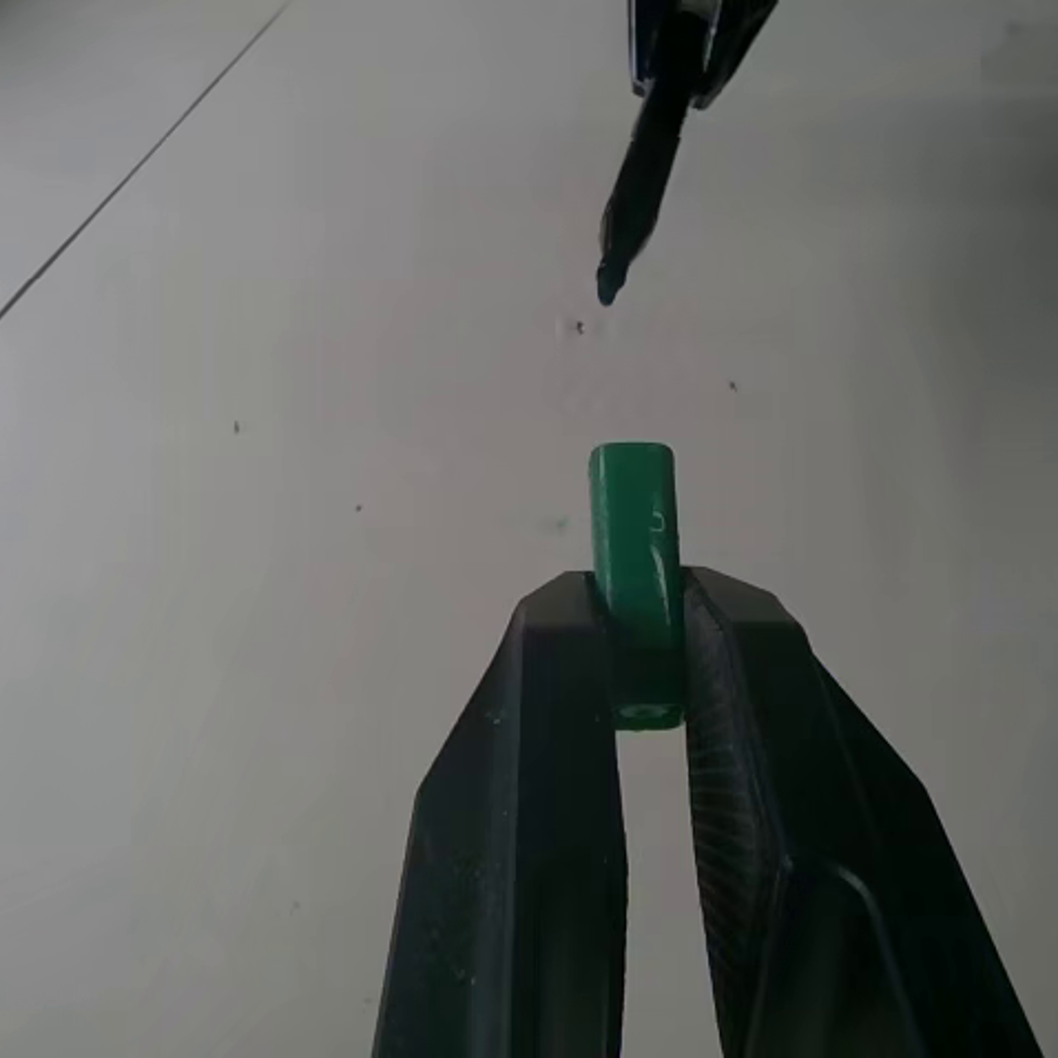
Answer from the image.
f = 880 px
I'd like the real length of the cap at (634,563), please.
3.3 cm or so.
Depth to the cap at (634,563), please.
Looks like 9.7 cm.
